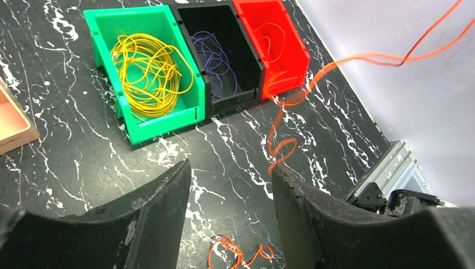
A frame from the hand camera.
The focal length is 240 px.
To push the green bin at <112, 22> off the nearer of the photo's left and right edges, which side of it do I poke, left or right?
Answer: Right
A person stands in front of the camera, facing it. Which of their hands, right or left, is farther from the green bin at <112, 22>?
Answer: Left
